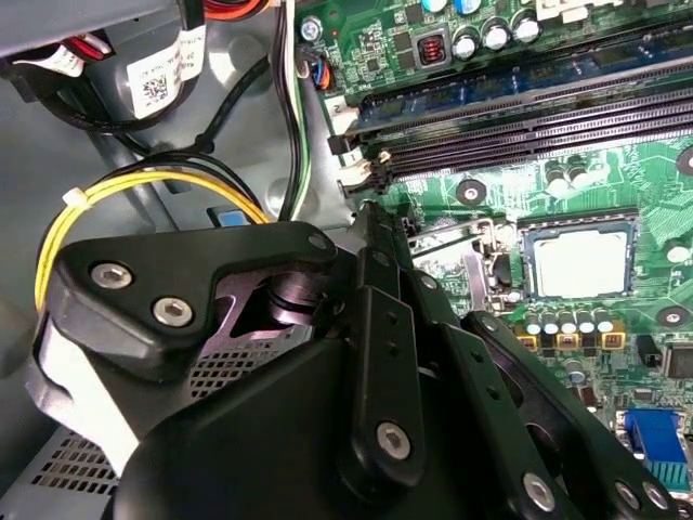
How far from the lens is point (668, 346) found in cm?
19.4

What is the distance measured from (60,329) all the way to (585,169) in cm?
16.2

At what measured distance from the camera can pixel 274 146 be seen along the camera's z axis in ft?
0.628

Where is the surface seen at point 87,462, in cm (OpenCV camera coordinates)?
(-8.3, 6.6, 13.6)

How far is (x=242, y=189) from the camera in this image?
16.0 cm

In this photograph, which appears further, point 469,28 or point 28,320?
point 28,320

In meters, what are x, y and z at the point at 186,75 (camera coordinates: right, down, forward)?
(-0.038, -0.043, 0.101)

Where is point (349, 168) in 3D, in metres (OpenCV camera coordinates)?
(0.001, -0.033, 0.159)

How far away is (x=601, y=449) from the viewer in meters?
0.088

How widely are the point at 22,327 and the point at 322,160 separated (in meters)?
0.130

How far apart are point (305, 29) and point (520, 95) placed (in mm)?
76

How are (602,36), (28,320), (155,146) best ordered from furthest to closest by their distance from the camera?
(155,146), (28,320), (602,36)

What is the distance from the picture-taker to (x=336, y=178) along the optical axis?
193 millimetres

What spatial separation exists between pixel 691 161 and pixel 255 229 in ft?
0.485

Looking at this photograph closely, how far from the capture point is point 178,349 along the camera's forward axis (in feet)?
0.222

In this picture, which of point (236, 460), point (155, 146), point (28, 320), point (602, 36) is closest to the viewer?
point (236, 460)

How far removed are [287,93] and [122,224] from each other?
0.350ft

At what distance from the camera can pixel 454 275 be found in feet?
0.654

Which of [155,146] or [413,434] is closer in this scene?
[413,434]

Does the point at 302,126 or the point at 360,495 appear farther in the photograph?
the point at 302,126

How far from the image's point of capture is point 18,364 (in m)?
0.148

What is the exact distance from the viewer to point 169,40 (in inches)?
6.75

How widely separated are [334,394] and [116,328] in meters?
0.037
